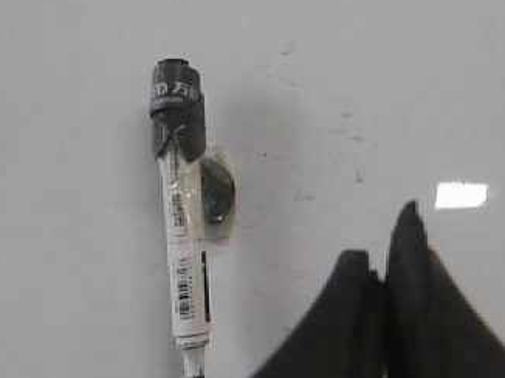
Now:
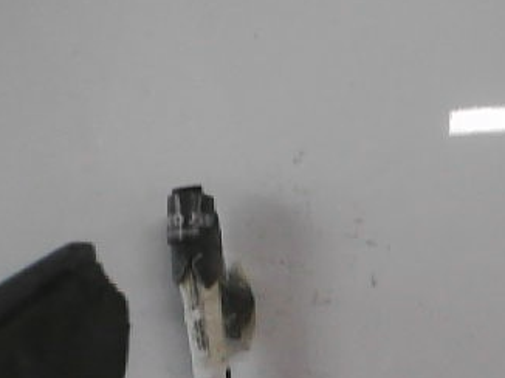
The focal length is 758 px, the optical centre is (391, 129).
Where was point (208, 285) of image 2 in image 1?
[189, 160]
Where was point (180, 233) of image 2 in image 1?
[163, 101]
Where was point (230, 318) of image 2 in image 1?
[209, 203]
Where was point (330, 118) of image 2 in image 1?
[323, 13]
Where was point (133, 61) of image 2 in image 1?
out of view
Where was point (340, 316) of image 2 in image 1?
[323, 212]
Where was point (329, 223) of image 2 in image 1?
[316, 117]
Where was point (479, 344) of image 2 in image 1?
[467, 246]
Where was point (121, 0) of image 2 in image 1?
out of view
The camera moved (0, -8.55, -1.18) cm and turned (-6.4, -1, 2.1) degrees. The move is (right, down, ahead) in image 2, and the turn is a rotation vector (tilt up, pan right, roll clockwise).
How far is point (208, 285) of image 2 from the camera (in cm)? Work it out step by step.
Match in image 1: (189, 160)
Lens distortion: small
Without the rotation = (189, 160) rotated by (6.4, 1, -2.1) degrees = (203, 82)
Disparity in y = 82 - 285 = -203 px
Pixels from centre = 82 - 129 = -47 px
Depth = (focal length * move down - pixels from centre * move ahead) / disparity = (758 * (-8.55) - (-47) * (-1.18)) / (-203) = (-6480.9 - 55.46) / (-203) = -6536.36 / (-203) = 32.2 cm
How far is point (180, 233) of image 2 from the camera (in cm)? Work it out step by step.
Match in image 1: (163, 101)
Lens distortion: small
Without the rotation = (163, 101) rotated by (6.4, 1, -2.1) degrees = (173, 24)
Disparity in y = 24 - 233 = -209 px
Pixels from centre = 24 - 129 = -105 px
Depth = (focal length * move down - pixels from centre * move ahead) / disparity = (758 * (-8.55) - (-105) * (-1.18)) / (-209) = (-6480.9 - 123.9) / (-209) = -6604.8 / (-209) = 31.6 cm
